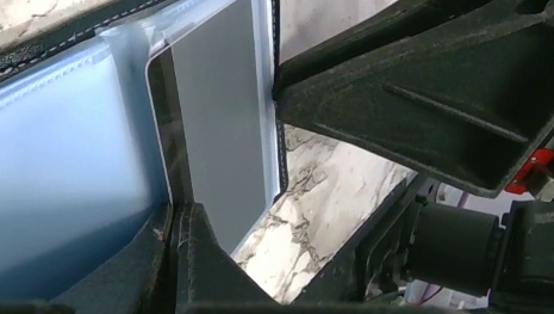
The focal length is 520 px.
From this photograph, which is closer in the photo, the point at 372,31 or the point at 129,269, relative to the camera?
the point at 129,269

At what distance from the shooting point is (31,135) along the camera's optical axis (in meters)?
0.10

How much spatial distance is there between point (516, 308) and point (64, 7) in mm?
346

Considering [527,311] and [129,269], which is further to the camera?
[527,311]

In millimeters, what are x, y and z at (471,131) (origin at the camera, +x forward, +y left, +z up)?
(188, -66, 9)

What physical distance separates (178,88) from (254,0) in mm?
47

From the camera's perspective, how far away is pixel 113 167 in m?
0.12

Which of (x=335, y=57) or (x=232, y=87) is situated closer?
(x=232, y=87)

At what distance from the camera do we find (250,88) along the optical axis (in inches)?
6.87

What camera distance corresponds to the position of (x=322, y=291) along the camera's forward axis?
302 mm

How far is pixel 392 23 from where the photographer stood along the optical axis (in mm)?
186

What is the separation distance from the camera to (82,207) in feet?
0.38

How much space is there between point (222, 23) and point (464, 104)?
3.39 inches

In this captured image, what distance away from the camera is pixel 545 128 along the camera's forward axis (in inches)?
6.82

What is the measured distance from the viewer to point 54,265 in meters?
0.11

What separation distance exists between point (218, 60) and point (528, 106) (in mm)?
102

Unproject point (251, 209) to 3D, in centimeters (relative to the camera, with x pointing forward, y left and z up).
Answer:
(19.3, 1.0, -1.9)

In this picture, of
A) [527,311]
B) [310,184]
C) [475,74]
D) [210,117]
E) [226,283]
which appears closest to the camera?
[226,283]

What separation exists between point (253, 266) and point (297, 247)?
0.139ft

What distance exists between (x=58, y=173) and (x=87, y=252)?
22 millimetres

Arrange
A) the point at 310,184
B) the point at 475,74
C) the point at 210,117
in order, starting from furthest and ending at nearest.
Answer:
the point at 310,184
the point at 475,74
the point at 210,117

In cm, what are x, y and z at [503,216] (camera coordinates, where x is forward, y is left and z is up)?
(41.0, -16.5, -4.4)

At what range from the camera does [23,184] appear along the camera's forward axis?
0.10m
